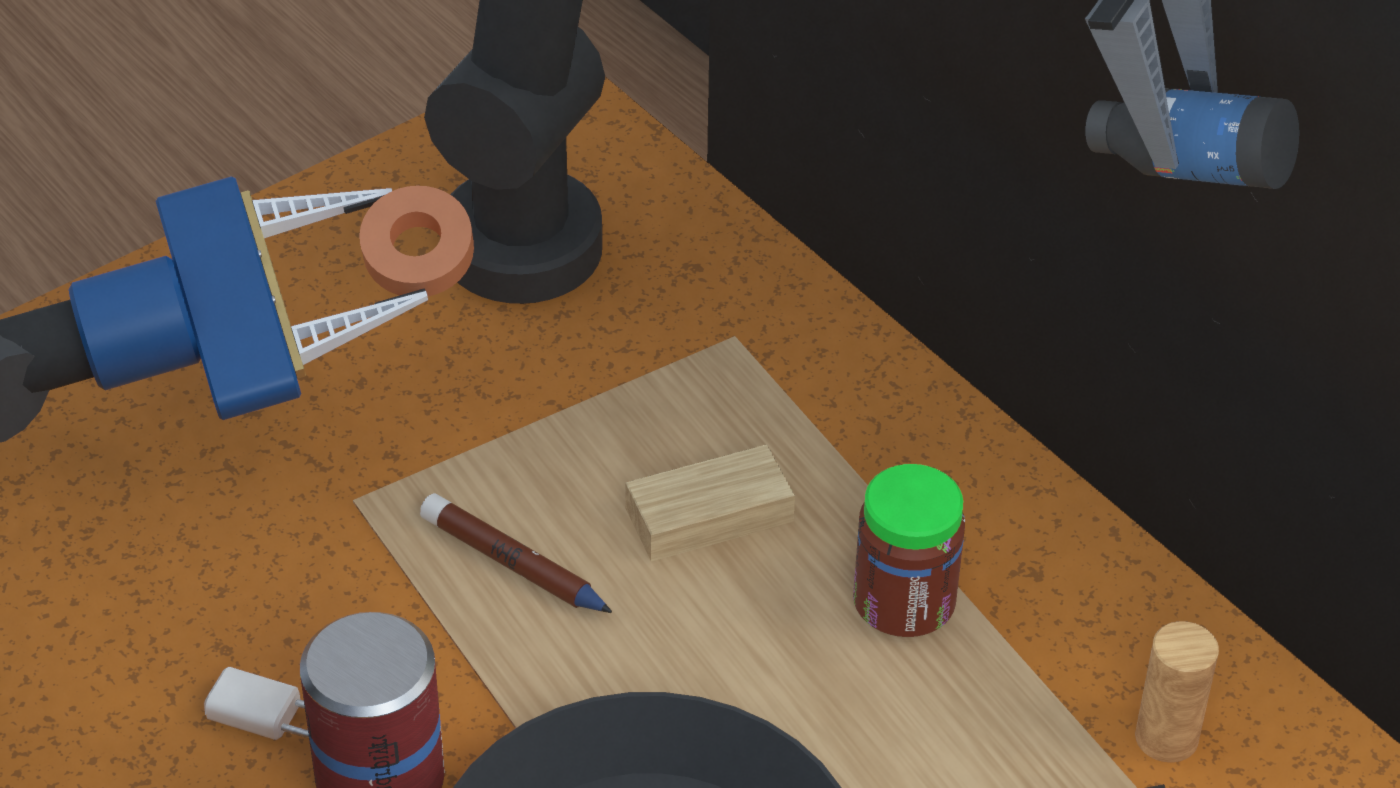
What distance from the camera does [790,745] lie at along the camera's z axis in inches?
63.25

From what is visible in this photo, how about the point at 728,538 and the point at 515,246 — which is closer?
the point at 728,538

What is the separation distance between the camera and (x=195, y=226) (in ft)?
5.812

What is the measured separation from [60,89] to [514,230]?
141.8cm

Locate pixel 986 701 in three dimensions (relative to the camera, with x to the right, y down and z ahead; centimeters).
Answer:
(16.9, 18.2, 168.5)

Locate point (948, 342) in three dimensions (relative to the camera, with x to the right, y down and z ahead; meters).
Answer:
(0.188, -0.039, 2.153)

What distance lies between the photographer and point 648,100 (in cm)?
316.8

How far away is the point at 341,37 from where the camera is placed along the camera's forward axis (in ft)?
10.627

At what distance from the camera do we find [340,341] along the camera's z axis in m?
1.751

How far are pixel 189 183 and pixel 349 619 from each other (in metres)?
1.560

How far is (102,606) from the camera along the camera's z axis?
1.731 meters

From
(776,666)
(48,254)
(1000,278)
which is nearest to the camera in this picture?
(776,666)

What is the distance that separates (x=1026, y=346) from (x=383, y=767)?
68.7 centimetres

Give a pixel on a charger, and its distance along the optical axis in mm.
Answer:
(254, 704), 1658 mm

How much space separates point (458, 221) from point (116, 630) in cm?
32.6

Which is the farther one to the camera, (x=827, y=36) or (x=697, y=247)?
(x=827, y=36)

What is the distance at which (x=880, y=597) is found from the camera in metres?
1.693

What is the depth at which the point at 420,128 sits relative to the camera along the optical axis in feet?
6.710
